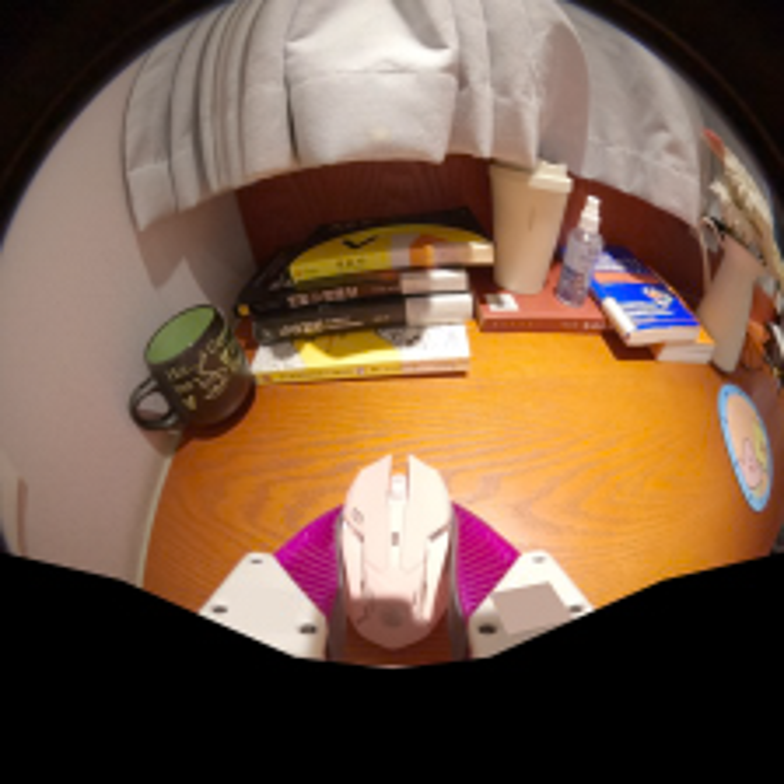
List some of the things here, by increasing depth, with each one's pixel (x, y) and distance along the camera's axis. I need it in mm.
1. black mug: [197, 362]; 203 mm
2. white cup: [530, 204]; 236 mm
3. clear spray bottle: [582, 253]; 253 mm
4. book: [428, 348]; 272 mm
5. book: [390, 246]; 277 mm
6. book: [351, 316]; 279 mm
7. book: [260, 302]; 284 mm
8. book: [498, 309]; 307 mm
9. book: [274, 274]; 312 mm

